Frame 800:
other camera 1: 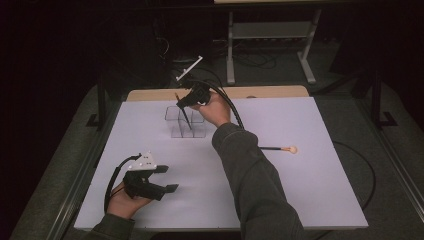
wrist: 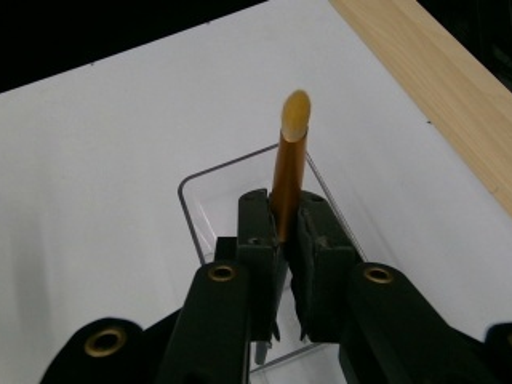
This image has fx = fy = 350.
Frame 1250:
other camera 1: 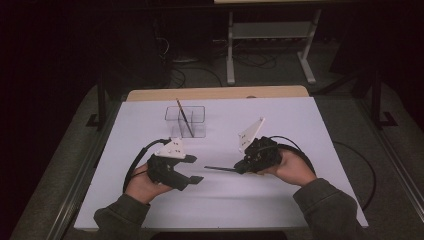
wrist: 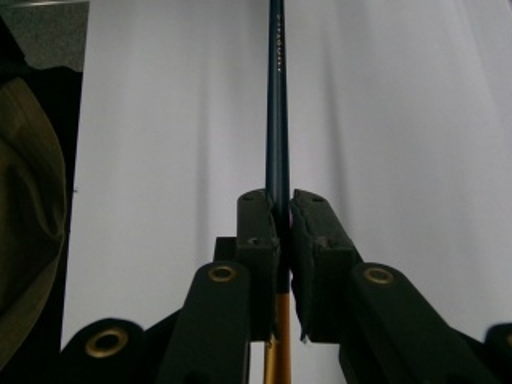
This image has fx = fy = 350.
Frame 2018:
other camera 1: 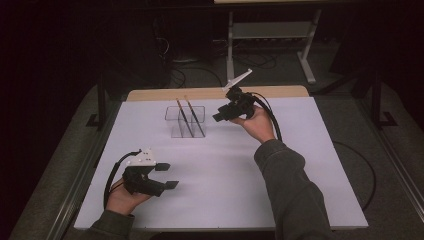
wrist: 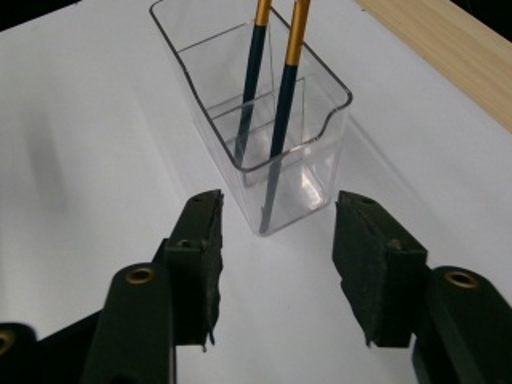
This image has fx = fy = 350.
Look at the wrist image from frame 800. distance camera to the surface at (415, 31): 0.366 m
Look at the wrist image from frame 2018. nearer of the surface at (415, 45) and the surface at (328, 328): the surface at (328, 328)
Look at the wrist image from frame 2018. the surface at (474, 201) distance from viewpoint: 0.239 m
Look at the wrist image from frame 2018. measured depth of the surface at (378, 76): 0.302 m
